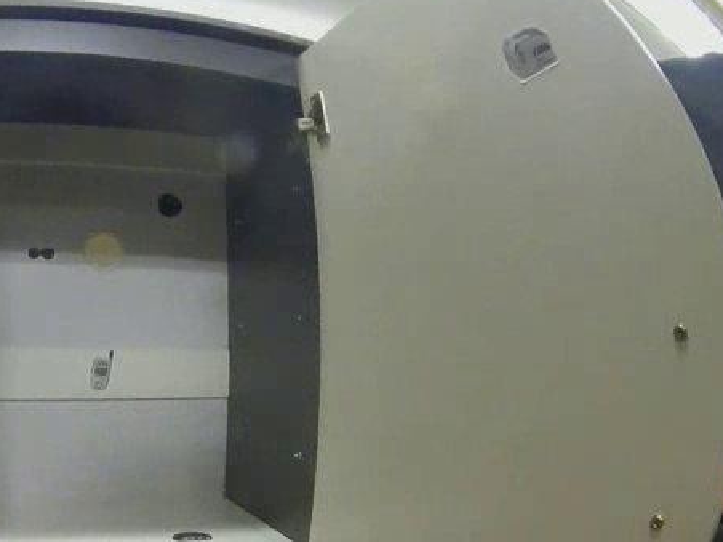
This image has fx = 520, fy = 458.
**Question:** How long would a straight line from the cabinet door located at (519, 328) to the spot at (384, 400) be?
**Answer:** 15 cm

**Question:** Guess how far the cabinet door located at (519, 328) is from the lens.
**Answer:** 33 cm

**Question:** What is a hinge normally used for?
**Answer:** It joins a door to its frame so that it can swing open and shut.

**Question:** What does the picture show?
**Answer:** A close view of an open, pale door with a metal hinge beside a cabinet interior that has a dark side panel and a few small pictures or marks on its back.

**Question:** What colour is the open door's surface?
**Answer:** Pale grey or off-white

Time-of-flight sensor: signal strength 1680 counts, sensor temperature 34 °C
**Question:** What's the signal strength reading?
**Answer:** The signal strength reading is 1680 counts.

